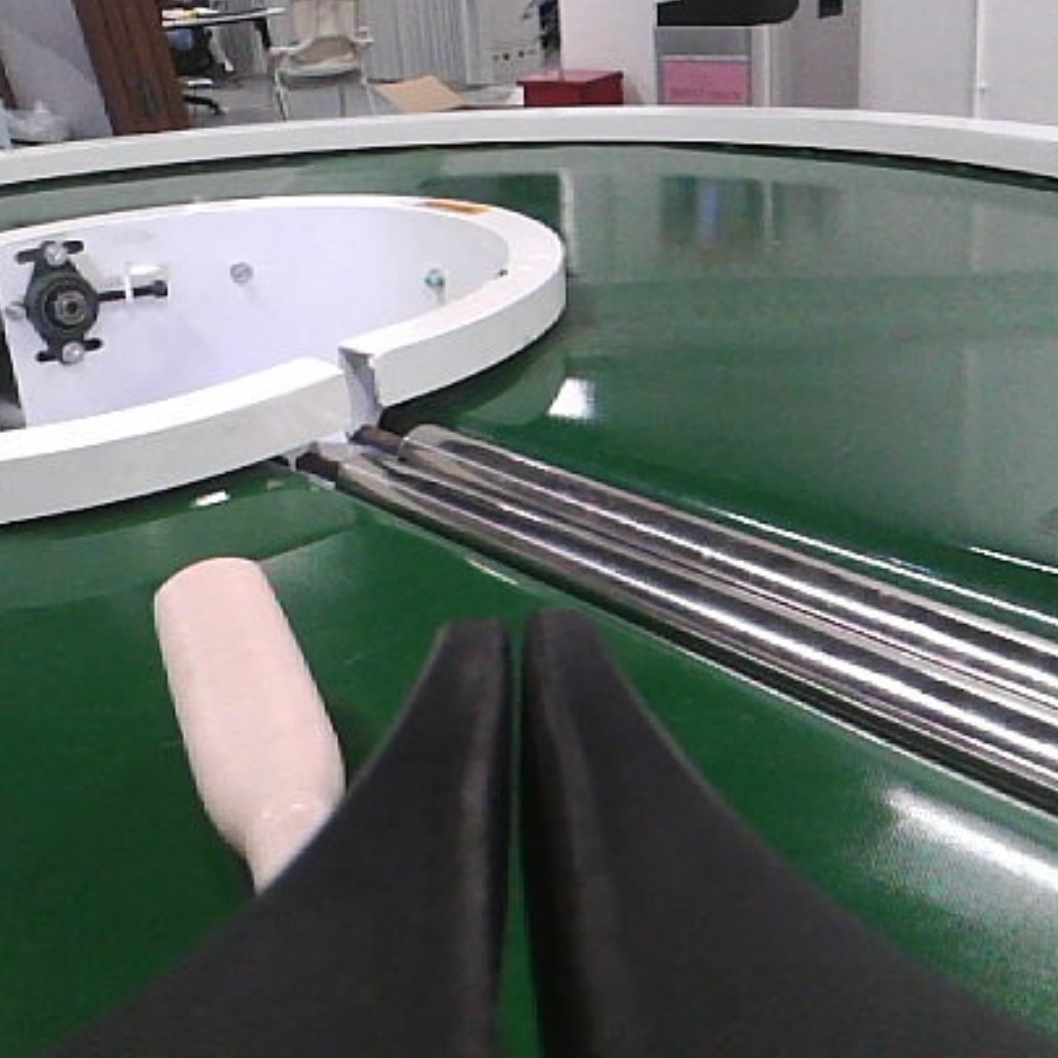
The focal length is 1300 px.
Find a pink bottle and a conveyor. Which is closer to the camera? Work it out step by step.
Pink bottle: at (247, 705), depth ≈ 35.8 cm
Conveyor: at (844, 381), depth ≈ 73.2 cm
Compare the depths: 35.8 < 73.2
Closer: pink bottle
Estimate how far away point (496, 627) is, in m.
0.120
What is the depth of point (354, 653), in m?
0.494
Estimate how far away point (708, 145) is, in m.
1.536
